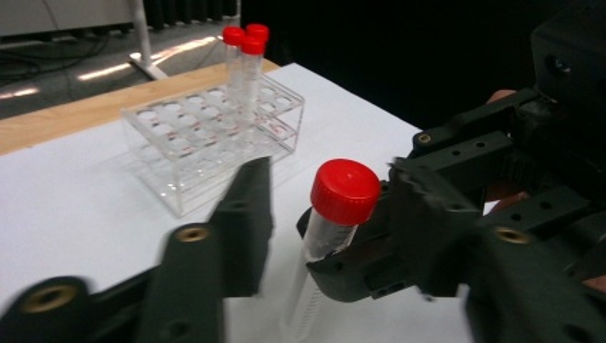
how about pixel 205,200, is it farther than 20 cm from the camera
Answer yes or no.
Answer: Yes.
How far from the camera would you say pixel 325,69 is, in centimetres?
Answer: 131.7 cm or so.
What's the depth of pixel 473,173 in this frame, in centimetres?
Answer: Estimated at 13.3 cm.
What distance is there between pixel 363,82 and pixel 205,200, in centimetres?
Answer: Looks like 99.9 cm.
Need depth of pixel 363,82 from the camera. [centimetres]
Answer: Depth: 116.8 cm.
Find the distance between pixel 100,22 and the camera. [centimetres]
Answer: 143.5 cm or so.
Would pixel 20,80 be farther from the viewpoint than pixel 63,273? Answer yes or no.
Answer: Yes.
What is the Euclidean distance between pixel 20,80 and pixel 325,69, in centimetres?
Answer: Close to 139.3 cm.
